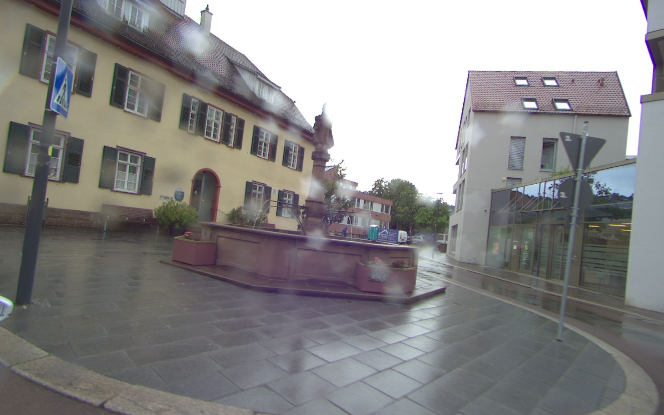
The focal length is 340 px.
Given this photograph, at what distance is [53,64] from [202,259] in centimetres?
461

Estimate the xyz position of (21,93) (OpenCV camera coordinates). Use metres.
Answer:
(-9.89, -3.75, 10.81)

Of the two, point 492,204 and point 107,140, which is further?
point 492,204

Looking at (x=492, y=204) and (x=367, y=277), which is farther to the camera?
(x=492, y=204)

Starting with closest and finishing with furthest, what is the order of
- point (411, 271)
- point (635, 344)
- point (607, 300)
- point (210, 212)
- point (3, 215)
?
point (411, 271), point (3, 215), point (635, 344), point (607, 300), point (210, 212)

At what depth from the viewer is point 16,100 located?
10715 mm

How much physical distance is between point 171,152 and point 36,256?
6.18 meters

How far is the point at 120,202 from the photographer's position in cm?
1347

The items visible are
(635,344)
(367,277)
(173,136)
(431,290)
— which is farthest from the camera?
(173,136)

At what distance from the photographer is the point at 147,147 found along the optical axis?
46.9 ft

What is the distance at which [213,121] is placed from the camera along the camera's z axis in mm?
16950

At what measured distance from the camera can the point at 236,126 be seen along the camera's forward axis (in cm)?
1813

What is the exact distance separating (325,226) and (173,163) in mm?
8703

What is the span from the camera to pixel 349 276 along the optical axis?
7418 millimetres

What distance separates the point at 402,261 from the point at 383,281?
123 cm

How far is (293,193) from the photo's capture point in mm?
22439

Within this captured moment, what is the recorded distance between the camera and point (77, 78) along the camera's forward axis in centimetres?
413

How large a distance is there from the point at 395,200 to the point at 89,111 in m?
68.6

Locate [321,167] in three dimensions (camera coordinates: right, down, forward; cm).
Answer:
(-35, -140, 1005)

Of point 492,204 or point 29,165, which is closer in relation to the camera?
point 29,165

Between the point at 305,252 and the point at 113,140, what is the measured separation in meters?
10.5

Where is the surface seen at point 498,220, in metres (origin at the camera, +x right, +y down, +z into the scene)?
(12.01, 0.29, 24.78)

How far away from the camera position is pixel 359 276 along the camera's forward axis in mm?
7139
